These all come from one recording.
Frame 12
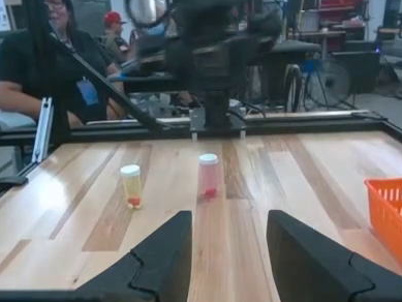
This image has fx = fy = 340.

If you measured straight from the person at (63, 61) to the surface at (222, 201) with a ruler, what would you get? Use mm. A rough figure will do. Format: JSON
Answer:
{"value_mm": 471}
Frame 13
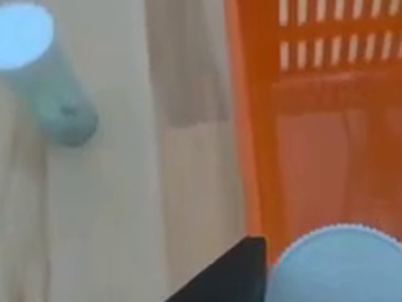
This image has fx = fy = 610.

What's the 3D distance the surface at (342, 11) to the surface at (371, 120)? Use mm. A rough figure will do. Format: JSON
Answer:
{"value_mm": 46}
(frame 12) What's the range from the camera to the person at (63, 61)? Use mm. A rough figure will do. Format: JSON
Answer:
{"value_mm": 710}
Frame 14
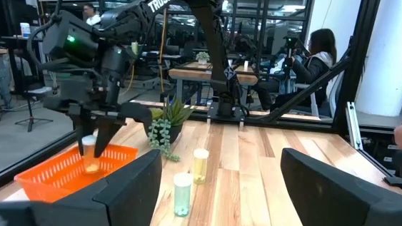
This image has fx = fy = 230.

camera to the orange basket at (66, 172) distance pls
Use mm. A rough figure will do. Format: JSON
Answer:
{"value_mm": 402}
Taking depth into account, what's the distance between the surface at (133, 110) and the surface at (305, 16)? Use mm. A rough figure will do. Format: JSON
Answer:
{"value_mm": 3762}
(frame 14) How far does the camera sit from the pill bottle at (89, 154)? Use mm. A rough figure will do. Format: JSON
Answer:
{"value_mm": 419}
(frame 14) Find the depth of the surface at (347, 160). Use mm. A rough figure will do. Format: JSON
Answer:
{"value_mm": 557}
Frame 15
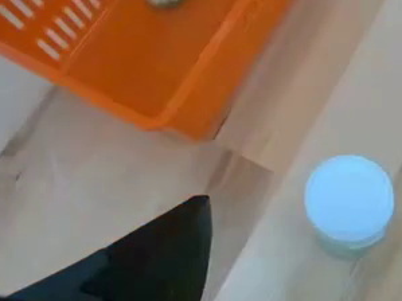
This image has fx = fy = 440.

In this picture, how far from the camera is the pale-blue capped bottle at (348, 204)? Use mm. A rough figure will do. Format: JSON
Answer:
{"value_mm": 118}
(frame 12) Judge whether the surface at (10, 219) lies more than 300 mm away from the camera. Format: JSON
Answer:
{"value": true}
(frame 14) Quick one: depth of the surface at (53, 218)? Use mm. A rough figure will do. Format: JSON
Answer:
{"value_mm": 41}
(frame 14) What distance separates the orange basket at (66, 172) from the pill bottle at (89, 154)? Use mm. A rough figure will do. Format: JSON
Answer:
{"value_mm": 47}
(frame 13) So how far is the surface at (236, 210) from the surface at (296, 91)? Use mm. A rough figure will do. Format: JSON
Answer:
{"value_mm": 56}
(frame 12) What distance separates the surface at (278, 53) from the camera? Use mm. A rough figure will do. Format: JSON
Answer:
{"value_mm": 1226}
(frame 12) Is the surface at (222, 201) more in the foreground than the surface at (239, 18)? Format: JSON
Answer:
{"value": false}
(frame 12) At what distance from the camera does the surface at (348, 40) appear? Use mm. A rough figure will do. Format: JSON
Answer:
{"value_mm": 3496}
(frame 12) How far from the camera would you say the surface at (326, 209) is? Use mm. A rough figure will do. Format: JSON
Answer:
{"value_mm": 452}
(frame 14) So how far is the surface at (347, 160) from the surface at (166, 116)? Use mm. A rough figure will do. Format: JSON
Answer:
{"value_mm": 455}
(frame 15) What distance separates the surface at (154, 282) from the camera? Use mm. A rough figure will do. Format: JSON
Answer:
{"value_mm": 76}
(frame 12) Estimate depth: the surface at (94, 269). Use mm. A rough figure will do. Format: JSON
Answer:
{"value_mm": 361}
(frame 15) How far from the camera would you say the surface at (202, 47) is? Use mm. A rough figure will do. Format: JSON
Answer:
{"value_mm": 223}
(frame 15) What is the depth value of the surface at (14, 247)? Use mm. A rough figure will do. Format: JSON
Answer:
{"value_mm": 213}
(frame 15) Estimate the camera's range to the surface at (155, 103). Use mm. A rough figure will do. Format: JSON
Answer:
{"value_mm": 219}
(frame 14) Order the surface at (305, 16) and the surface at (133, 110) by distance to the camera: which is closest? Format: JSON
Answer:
{"value": "surface at (133, 110)"}
